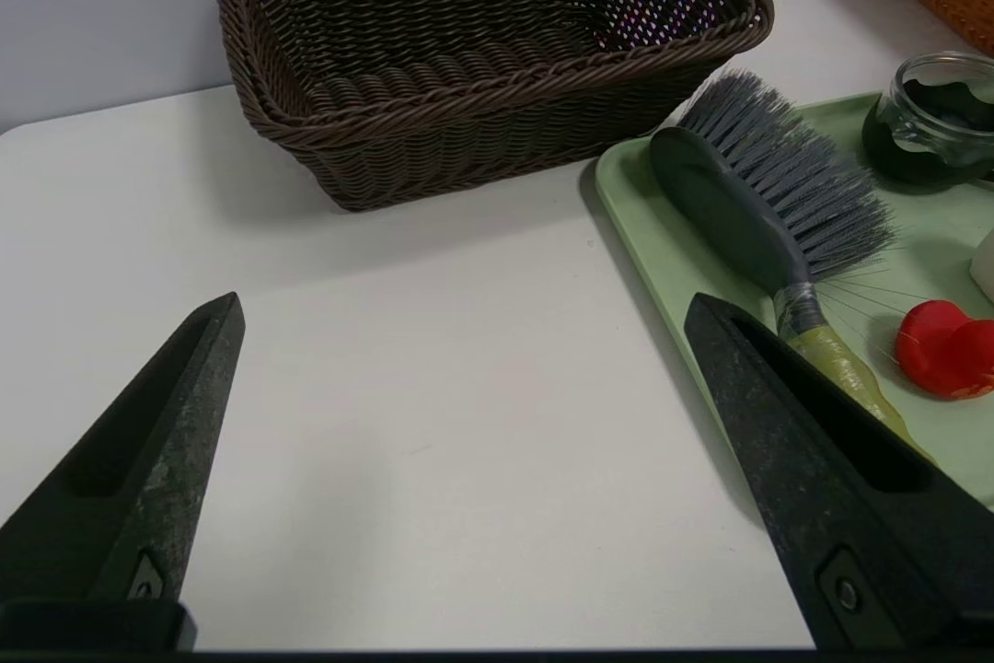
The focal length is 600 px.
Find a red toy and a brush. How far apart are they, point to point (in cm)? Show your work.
Red toy: pixel (945, 345), depth ≈ 28.9 cm
Brush: pixel (757, 203), depth ≈ 31.5 cm
Offset across the image ≈ 10.8 cm
Depth offset = 31.5 − 28.9 = 2.6 cm
Total distance = √(offset across the image² + depth offset²) = √(10.8² + 2.6²) = 11.1 cm
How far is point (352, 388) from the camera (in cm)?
32.8
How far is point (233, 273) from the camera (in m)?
0.378
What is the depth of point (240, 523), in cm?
29.4
